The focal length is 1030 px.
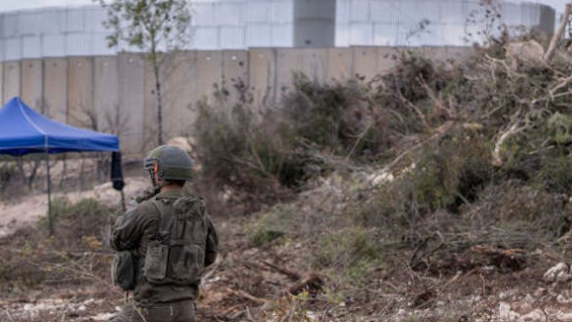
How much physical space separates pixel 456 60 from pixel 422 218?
5467 mm

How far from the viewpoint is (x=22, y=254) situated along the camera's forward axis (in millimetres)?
12433

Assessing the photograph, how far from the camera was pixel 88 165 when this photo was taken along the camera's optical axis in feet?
87.0

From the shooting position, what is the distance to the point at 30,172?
26.5 meters

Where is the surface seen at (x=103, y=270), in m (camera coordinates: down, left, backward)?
(1.29, 2.15, -12.25)

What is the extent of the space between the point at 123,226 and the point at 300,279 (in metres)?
4.24

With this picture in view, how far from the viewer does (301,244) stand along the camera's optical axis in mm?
11426

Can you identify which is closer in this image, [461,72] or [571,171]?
[571,171]

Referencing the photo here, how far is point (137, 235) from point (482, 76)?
9.17 metres

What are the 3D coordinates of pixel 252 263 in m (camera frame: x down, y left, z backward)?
(1.05, 0.34, -10.55)

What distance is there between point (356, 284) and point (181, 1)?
15844 mm

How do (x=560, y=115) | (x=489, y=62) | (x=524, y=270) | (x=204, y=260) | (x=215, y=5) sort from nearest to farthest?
1. (x=204, y=260)
2. (x=524, y=270)
3. (x=560, y=115)
4. (x=489, y=62)
5. (x=215, y=5)

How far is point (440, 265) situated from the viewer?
9301 millimetres

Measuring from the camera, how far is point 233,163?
16.8m

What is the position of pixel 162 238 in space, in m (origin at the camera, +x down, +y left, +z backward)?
(0.40, 0.64, -5.35)

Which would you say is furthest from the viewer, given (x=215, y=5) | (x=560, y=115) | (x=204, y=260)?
(x=215, y=5)

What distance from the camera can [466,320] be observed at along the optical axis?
21.6 feet

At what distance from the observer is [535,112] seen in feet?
40.5

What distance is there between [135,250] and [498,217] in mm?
5395

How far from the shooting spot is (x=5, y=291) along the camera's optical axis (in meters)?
11.0

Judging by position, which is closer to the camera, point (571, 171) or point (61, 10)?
point (571, 171)

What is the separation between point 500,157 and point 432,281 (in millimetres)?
2981

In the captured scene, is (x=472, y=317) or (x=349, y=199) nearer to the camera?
(x=472, y=317)
